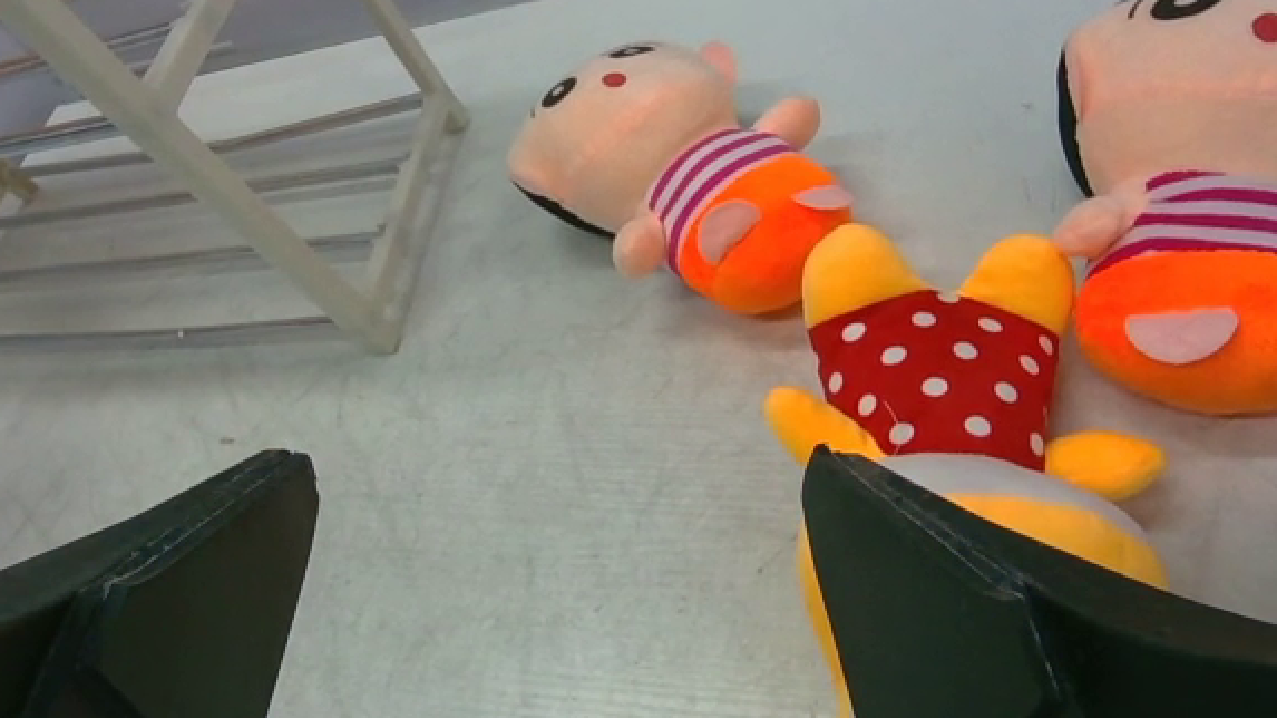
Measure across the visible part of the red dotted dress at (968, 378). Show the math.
Actual size ≈ 8.2 cm
Opposite edges: (817, 362), (1052, 387)
Size in pixels = sqrt((1052 - 817)^2 + (387 - 362)^2) = 236 px
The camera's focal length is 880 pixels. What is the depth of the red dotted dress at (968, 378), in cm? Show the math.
Depth = focal length * actual size / size in pixels = 880 * 8.2 / 236 = 30.6 cm
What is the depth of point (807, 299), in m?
0.343
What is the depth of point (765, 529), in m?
0.366
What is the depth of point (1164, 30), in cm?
31.4
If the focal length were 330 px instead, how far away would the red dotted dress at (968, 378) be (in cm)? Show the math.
Depth = focal length * actual size / size in pixels = 330 * 8.2 / 236 = 11.5 cm
